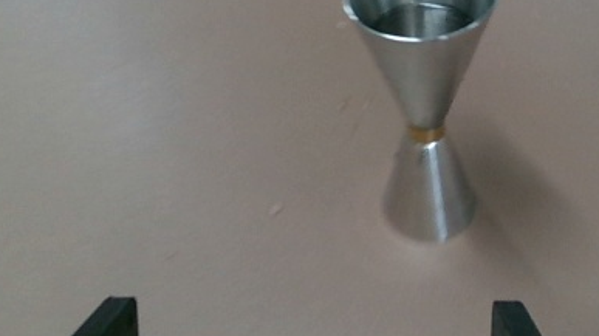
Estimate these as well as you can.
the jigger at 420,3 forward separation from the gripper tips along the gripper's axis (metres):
0.07
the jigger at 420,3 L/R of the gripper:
right
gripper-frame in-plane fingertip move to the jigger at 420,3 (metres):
right: 0.03 / up: 0.09
